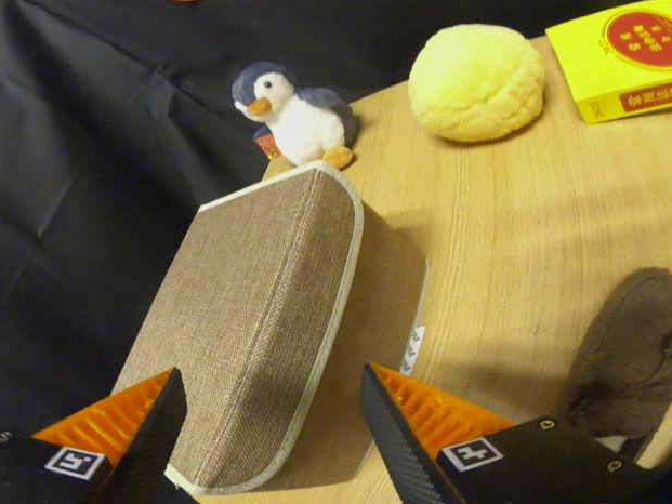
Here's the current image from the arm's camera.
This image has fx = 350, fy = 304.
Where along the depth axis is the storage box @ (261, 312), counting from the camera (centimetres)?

20.1

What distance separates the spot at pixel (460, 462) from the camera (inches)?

2.9

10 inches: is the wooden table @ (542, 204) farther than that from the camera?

yes

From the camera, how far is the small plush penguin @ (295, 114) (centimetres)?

49.4

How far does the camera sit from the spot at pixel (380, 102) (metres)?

0.583

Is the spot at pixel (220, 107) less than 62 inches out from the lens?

yes

